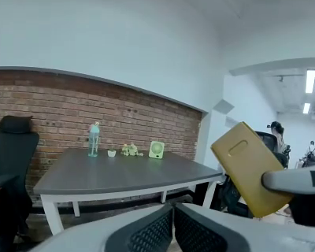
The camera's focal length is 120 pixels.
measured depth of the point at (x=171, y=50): 5 feet
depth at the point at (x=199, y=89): 5 feet
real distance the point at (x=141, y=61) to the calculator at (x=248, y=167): 4 feet
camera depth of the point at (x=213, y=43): 6 feet
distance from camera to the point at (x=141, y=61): 4 feet
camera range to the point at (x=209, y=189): 3 feet
